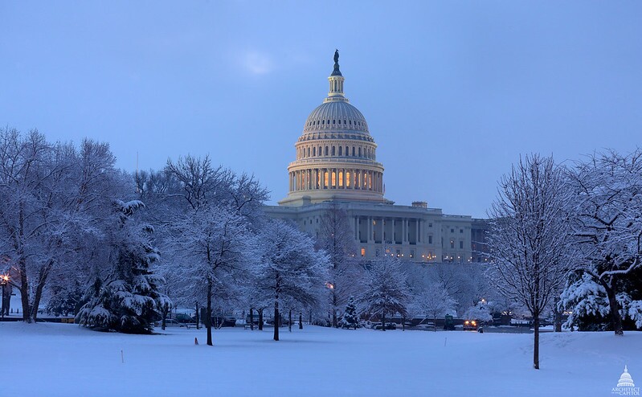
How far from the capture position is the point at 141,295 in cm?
5506

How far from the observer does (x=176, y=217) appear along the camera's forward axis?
65.2 meters

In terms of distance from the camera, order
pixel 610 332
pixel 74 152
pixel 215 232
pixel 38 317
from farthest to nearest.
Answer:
pixel 38 317 → pixel 74 152 → pixel 215 232 → pixel 610 332

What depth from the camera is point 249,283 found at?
175 ft

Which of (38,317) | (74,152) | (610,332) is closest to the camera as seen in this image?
(610,332)

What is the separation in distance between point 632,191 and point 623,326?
30.2ft

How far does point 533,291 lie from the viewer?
3394cm

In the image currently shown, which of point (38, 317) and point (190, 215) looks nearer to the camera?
point (190, 215)

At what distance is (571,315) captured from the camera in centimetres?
4581

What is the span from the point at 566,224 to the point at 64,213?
2757 centimetres

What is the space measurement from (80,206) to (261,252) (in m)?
10.1

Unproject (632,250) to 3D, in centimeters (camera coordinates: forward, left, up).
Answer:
(3672, -1155, -192)

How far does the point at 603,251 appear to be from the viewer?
36.3 meters

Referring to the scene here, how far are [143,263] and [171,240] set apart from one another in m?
2.02

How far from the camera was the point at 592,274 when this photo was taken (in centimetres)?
3709

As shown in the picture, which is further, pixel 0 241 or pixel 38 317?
pixel 38 317

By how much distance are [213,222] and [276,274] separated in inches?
282

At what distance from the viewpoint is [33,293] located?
6494cm

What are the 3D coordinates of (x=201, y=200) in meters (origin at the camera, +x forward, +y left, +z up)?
(67.81, 8.19, -0.14)

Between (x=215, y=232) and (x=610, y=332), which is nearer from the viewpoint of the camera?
(x=610, y=332)

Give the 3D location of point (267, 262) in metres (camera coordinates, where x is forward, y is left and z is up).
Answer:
(53.84, 2.92, -3.47)

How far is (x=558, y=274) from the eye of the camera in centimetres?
3425

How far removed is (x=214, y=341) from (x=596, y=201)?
22.6 meters
